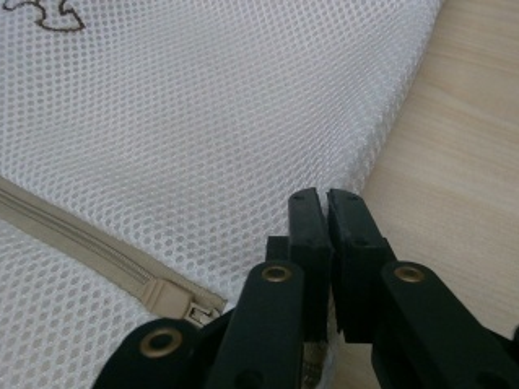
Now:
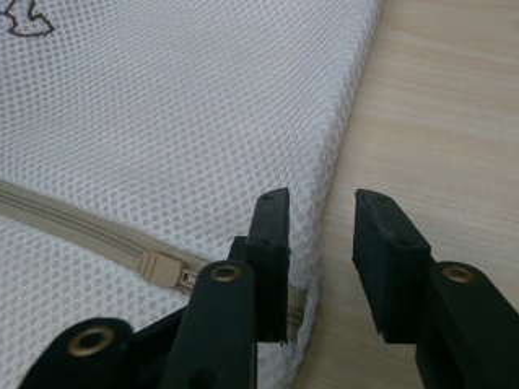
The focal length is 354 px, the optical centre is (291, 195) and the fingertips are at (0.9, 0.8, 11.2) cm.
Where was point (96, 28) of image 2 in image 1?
[128, 31]
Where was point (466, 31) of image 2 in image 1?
[499, 100]
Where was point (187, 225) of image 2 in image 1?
[201, 254]
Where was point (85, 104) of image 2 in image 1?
[108, 112]
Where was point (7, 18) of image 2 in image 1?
[36, 9]
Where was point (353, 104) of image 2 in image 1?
[383, 153]
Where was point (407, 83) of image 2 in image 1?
[438, 144]
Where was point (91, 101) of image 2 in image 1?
[115, 109]
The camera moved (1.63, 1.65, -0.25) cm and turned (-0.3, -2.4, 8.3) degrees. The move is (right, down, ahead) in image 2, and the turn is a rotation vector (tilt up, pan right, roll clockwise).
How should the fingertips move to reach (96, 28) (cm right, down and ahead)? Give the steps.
Same point in image 1: (128, 31)
Lens distortion: small
With the camera's turn undone = (128, 31) rotated by (0.3, 2.4, -8.3) degrees = (124, 56)
Parallax in x = 124 - 96 = 28 px
Pixels from centre = 124 - 291 = -167 px
Depth = (focal length × move right - pixels from centre × move ahead) / parallax = (354 × 1.63 - (-167) × (-0.25)) / 28 = (577.02 - 41.75) / 28 = 535.27 / 28 = 19.1 cm
Right of the camera = (x - centre x) × depth / focal length = (96 - 291) × 19.1 / 354 = -10.5 cm
Down from the camera = (y - centre y) × depth / focal length = (28 - 195) × 19.1 / 354 = -9.0 cm
From the fingertips = (right, down, depth) - fingertips = (-10.5, -9.0, 19.1) - (0.9, 0.8, 11.2) = (-11.4, -9.8, 7.9) cm
Would closing now pinch that exact spot? no
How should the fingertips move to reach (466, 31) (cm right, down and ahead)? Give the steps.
Same point in image 1: (499, 100)
Lens distortion: small
With the camera's turn undone = (499, 100) rotated by (0.3, 2.4, -8.3) degrees = (503, 65)
Parallax in x = 503 - 466 = 37 px
Pixels from centre = 503 - 291 = 212 px
Depth = (focal length × move right - pixels from centre × move ahead) / parallax = (354 × 1.63 - 212 × (-0.25)) / 37 = (577.02 - (-53)) / 37 = 630.02 / 37 = 17.0 cm
Right of the camera ≈ 8.5 cm
Down from the camera ≈ -8.0 cm
From the fingertips = (right, down, depth) - fingertips = (8.5, -8.0, 17.0) - (0.9, 0.8, 11.2) = (7.6, -8.8, 5.8) cm
Would closing now pinch that exact spot? no
